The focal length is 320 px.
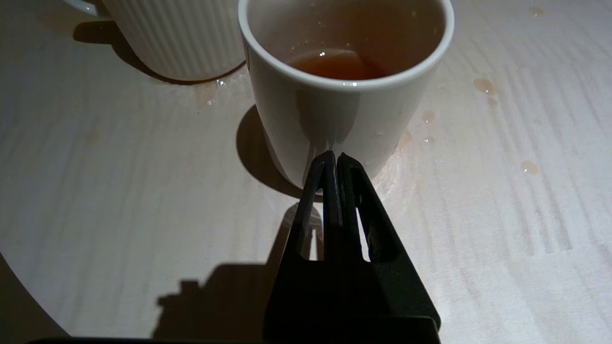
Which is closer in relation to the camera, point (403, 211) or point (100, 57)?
point (403, 211)

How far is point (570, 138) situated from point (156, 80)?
1.002ft

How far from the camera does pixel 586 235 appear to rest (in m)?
0.192

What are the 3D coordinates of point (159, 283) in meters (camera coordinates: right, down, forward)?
(-0.080, 0.061, 0.172)

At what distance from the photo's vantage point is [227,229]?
0.619 feet

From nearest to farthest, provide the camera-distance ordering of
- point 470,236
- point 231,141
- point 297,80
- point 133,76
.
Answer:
point 297,80 < point 470,236 < point 231,141 < point 133,76

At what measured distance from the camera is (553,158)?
0.219 m

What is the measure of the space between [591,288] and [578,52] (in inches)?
8.21

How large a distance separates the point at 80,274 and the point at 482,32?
35.0cm

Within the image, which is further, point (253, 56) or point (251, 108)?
point (251, 108)

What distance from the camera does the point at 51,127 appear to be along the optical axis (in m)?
0.214

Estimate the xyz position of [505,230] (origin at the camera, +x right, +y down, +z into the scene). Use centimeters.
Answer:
(12.1, 3.6, 19.1)

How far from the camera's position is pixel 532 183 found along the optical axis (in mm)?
208

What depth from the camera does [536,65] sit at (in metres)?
0.264

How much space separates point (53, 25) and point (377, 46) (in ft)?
0.882

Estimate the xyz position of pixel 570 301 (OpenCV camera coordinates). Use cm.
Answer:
(14.6, 7.2, 17.2)

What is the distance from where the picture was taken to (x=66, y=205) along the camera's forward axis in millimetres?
189

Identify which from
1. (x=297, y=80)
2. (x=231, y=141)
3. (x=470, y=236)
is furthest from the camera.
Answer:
(x=231, y=141)

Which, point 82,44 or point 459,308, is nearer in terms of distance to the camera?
point 459,308

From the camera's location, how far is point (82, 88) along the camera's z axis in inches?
9.13

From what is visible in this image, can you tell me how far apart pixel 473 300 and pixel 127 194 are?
0.210m

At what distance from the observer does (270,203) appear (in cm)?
19.8

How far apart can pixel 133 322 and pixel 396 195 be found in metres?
0.164
